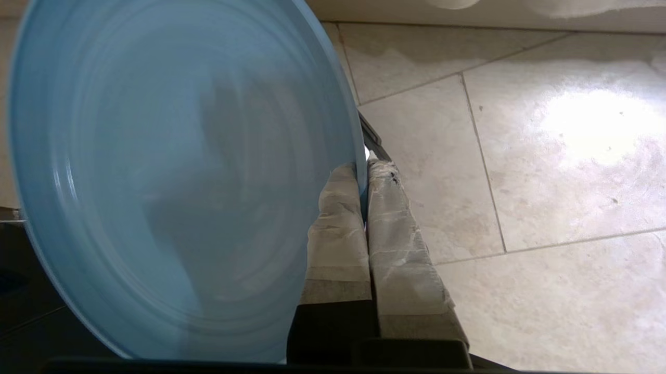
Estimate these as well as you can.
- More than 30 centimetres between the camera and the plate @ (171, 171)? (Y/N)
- N.
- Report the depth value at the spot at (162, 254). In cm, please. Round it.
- Approximately 18 centimetres.
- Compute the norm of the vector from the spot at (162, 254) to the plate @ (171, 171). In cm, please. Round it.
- Approximately 5 centimetres.
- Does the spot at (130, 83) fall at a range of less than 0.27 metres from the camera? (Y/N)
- Y.
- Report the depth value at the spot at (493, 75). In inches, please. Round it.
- Approximately 22 inches.
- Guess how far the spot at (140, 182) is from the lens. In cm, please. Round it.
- Approximately 18 centimetres.
